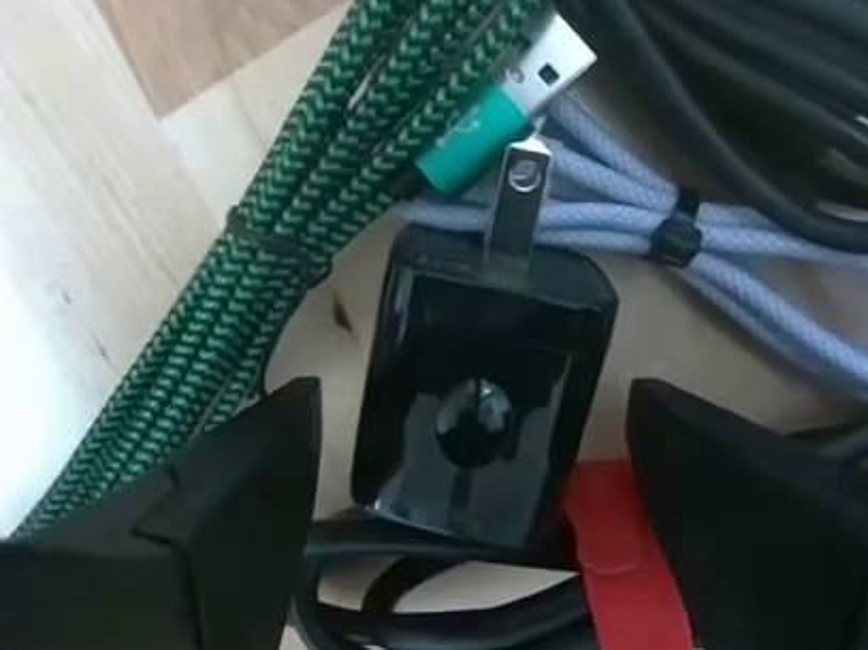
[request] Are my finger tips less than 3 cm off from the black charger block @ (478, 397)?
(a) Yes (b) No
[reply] (a) Yes
